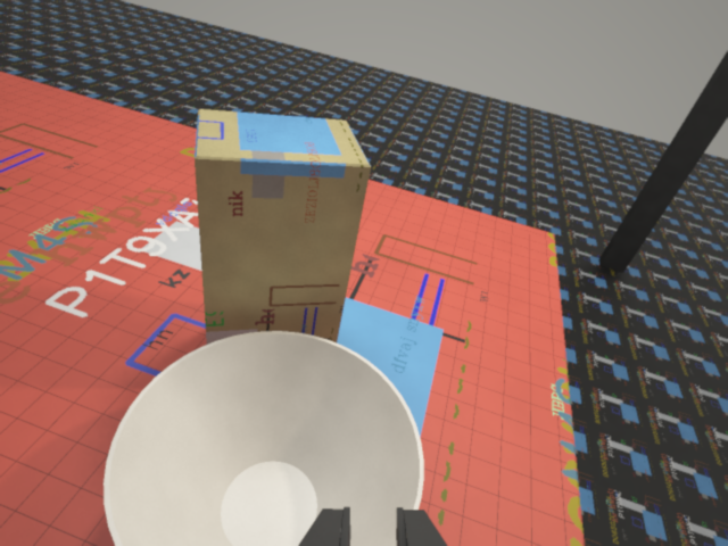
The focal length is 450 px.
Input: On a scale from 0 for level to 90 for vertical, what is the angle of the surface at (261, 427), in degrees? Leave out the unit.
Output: 56
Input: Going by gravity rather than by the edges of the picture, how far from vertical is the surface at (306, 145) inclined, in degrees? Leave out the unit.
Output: 90
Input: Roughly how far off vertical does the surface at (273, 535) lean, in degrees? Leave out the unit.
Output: 90
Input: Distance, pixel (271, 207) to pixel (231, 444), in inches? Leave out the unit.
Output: 5
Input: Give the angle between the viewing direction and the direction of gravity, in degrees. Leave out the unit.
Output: 52
